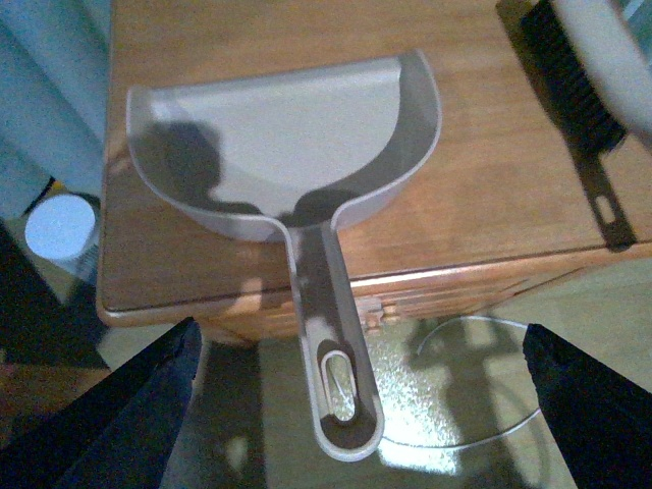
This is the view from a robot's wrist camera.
Determine the additional camera distance of the point at x=77, y=95 over the point at x=435, y=134. (in mm) Leave out the unit.
258
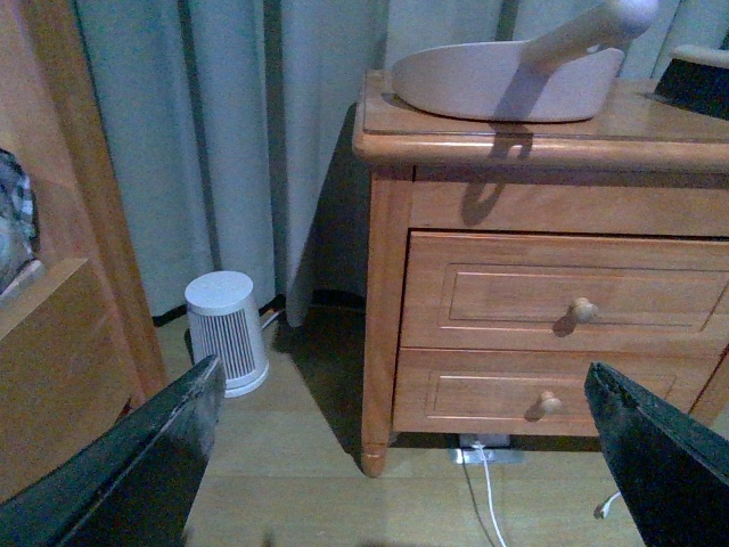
Determine the additional camera distance of the point at x=275, y=475 over the point at x=379, y=337. (in mm) Leave out the unit.
168
